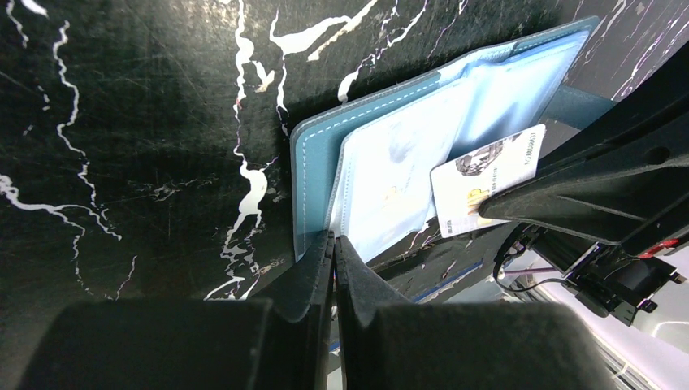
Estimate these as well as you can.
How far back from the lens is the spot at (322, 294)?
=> 3.6 inches
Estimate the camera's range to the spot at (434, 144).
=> 5.7 inches
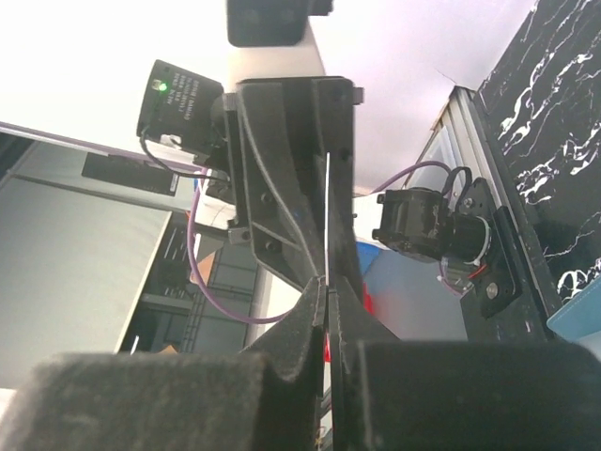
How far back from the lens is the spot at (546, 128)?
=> 17.8 inches
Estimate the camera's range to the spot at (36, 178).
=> 112.3 inches
